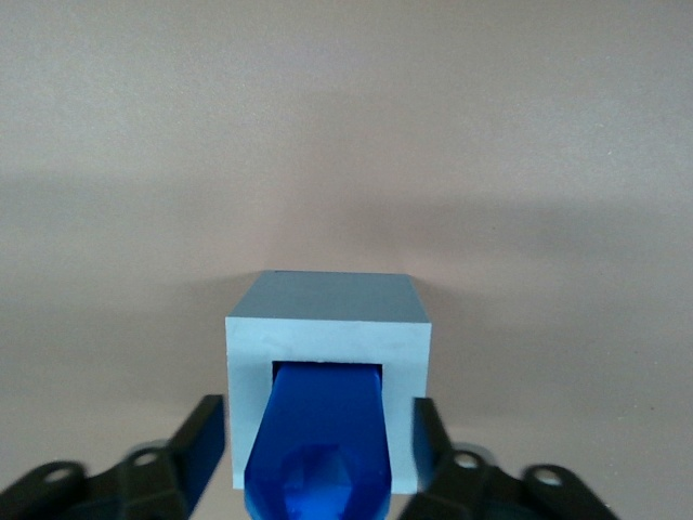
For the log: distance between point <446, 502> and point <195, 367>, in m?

0.226m

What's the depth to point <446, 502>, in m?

0.082m

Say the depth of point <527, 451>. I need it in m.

0.288m

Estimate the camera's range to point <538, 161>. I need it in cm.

24.3cm

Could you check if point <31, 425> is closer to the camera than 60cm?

Yes

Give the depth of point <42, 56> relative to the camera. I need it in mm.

228mm

